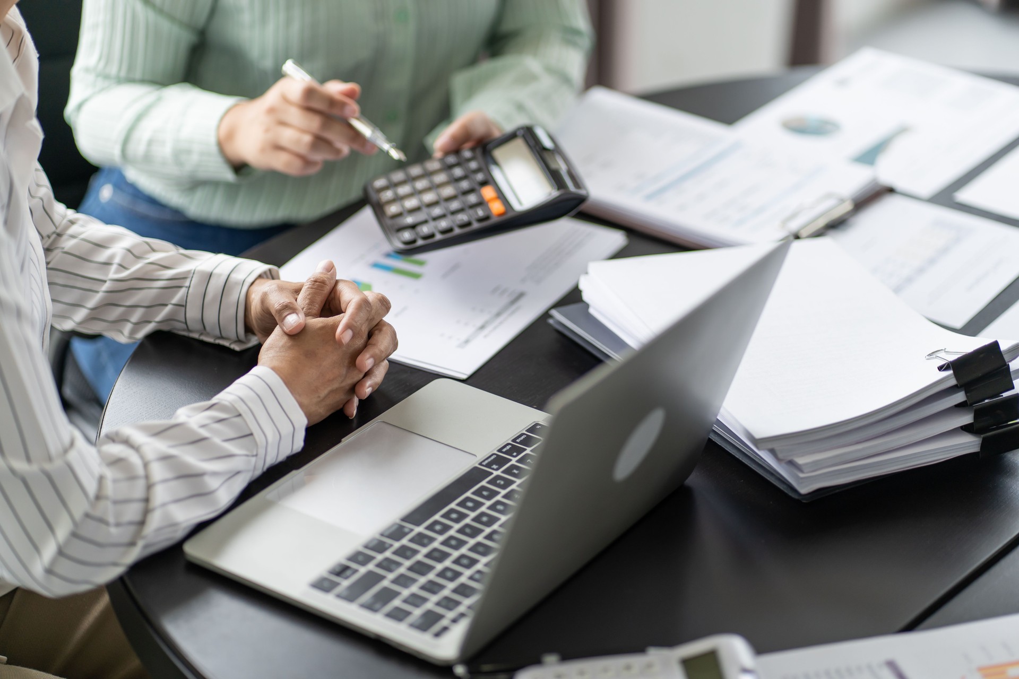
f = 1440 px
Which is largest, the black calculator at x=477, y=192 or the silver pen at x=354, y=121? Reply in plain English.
The black calculator comes out bigger.
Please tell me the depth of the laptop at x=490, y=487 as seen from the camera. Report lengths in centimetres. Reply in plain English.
About 97.2 centimetres.
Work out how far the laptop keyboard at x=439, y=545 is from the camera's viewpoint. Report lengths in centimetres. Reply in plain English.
That's 92.5 centimetres.
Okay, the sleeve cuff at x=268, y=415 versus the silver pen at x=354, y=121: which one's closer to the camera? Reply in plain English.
The nearer one is the sleeve cuff.
